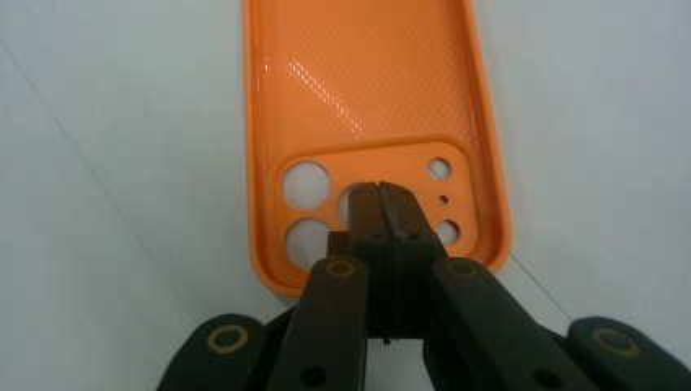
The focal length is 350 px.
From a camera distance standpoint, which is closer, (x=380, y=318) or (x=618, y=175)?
(x=380, y=318)

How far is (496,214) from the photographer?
10.8 centimetres

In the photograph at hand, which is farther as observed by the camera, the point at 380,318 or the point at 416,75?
the point at 416,75

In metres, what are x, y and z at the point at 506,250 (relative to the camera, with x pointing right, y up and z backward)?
(0.048, -0.016, -0.104)

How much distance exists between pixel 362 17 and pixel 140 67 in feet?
0.279

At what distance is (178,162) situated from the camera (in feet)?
0.411

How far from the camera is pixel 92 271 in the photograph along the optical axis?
0.403 ft

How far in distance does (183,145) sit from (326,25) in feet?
0.220

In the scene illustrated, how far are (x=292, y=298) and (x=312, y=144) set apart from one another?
0.051m

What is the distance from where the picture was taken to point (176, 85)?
130 mm

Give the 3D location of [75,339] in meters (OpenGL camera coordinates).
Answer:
(-0.092, -0.049, -0.120)

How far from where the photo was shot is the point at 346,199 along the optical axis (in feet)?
0.380

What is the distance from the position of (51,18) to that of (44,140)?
0.050 metres

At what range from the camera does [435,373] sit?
74 mm

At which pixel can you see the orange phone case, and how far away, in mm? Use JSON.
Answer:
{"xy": [367, 105], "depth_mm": 120}

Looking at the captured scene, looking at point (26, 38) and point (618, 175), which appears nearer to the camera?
point (618, 175)

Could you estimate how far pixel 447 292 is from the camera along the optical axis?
65 millimetres

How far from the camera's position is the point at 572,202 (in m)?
0.109
